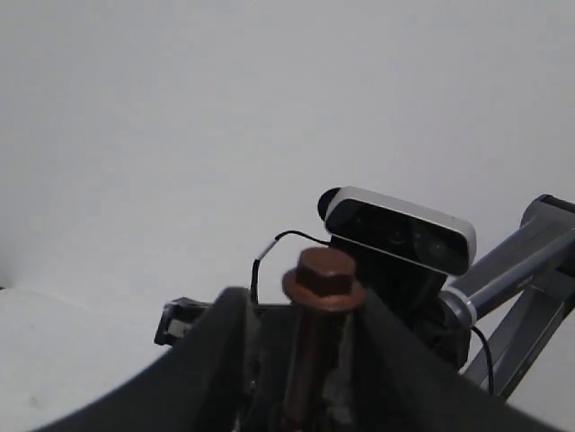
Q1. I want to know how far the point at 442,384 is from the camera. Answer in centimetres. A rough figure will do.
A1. Looks like 7 cm.

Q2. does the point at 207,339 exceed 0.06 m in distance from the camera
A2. yep

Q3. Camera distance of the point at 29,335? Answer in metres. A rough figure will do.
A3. About 0.65 m from the camera.

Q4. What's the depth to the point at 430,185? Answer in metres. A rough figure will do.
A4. 0.59 m.

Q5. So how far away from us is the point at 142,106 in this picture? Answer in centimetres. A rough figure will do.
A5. Maybe 61 cm.

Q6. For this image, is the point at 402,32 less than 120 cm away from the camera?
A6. yep

